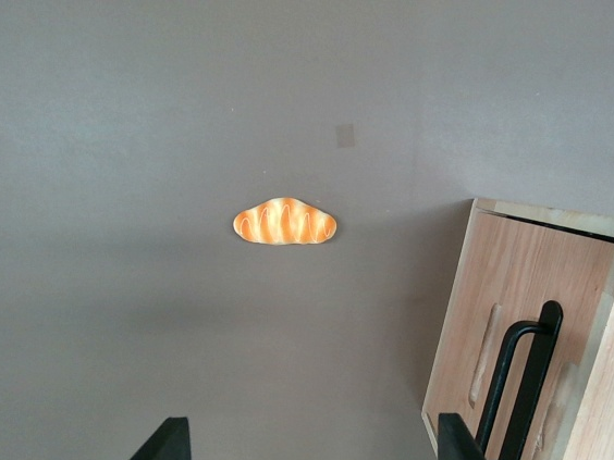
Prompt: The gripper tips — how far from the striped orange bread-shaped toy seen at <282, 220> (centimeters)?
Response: Measured from the fingertips, the striped orange bread-shaped toy seen at <282, 220> is 40.8 centimeters away.

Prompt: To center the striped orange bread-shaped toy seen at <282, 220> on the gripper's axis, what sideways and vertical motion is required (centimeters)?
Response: To center the striped orange bread-shaped toy seen at <282, 220> on the tool axis, the gripper moves 6.4 centimeters to the left and 4.8 centimeters up.

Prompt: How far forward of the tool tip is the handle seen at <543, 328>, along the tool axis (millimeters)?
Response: Measured along the approach axis, the fingertips are short of the handle seen at <543, 328> by 179 millimeters.

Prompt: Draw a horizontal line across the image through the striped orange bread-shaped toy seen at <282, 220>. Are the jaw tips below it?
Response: Yes.

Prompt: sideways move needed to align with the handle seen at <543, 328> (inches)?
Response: The sideways correction needed to align the end effector with the handle seen at <543, 328> is 7.0 inches to the right.

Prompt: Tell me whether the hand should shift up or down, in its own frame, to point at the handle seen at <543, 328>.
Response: To aim directly at the handle seen at <543, 328>, the end effector must shift, in its own frame, down.

